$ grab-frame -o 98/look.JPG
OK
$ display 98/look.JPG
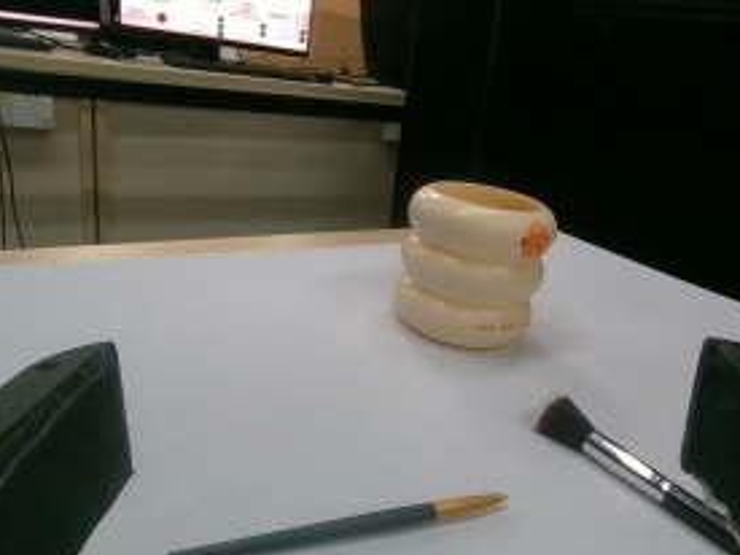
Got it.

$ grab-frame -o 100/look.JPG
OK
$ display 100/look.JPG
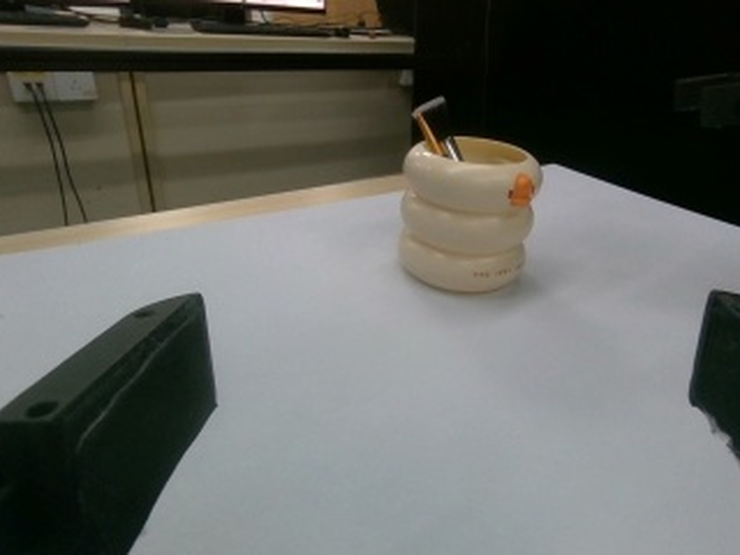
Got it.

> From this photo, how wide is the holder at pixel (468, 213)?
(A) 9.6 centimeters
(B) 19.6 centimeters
A
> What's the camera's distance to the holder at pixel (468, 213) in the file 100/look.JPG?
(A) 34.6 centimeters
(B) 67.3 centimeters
A
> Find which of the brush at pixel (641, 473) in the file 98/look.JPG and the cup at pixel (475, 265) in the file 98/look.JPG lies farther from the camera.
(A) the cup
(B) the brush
A
